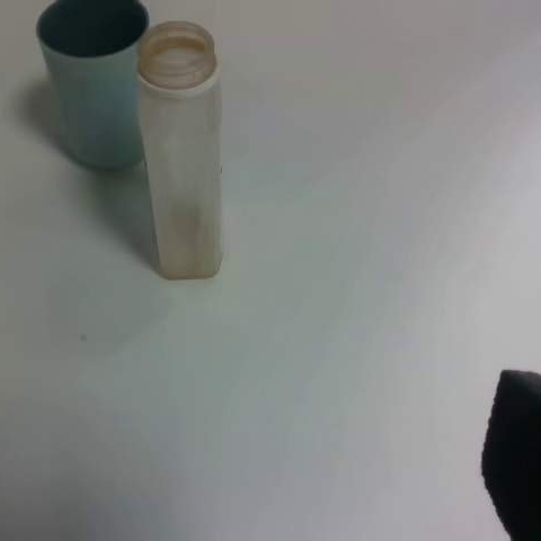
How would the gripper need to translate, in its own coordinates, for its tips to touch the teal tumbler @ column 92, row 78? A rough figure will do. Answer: 5 cm left, then 2 cm up, then 32 cm forward.
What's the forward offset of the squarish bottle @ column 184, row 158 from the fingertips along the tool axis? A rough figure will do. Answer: 23 cm.
